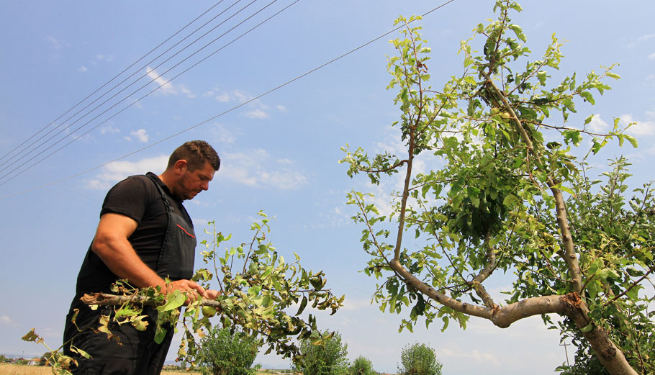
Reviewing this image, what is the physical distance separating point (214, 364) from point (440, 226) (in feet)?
127

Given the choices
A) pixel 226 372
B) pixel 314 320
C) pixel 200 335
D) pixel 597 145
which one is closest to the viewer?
pixel 200 335

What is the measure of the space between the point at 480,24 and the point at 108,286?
3.74 m

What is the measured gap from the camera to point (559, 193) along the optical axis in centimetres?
356

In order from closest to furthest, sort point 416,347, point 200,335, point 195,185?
point 200,335 → point 195,185 → point 416,347

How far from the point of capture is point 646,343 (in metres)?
3.82

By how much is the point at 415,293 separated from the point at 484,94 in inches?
83.1

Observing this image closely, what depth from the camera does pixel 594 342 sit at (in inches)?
122

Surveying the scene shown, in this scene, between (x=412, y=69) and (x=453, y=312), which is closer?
(x=412, y=69)

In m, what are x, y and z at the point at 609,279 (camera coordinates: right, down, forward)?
(2.69, 0.88, 3.91)

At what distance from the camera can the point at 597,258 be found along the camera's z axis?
289 centimetres

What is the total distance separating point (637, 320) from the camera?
159 inches

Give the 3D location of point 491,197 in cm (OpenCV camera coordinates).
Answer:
(151, 9, 379)

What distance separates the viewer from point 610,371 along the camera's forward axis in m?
3.16

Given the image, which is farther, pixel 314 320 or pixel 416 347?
pixel 416 347

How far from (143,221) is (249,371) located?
139 feet

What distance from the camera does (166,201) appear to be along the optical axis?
105 inches

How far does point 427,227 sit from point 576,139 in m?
1.65

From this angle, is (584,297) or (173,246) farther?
(584,297)

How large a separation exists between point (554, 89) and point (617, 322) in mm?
2400

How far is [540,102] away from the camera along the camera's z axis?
3.97 meters

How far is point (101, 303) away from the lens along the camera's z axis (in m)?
1.77

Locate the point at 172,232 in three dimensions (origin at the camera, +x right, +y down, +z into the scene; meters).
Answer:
(-1.00, 0.29, 2.63)
